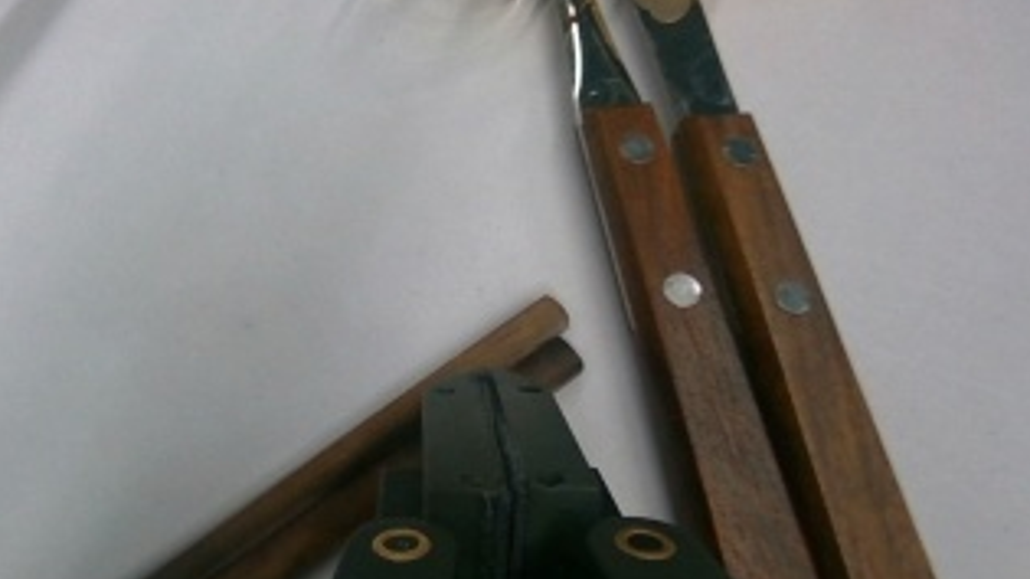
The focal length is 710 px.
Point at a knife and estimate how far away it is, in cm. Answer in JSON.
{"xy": [802, 368], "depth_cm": 10.9}
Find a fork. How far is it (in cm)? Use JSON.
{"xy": [688, 351], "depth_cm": 11.0}
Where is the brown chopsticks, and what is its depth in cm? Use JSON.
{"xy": [263, 531], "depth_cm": 10.9}
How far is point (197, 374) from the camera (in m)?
0.117
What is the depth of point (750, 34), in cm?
14.1
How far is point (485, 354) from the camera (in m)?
0.119
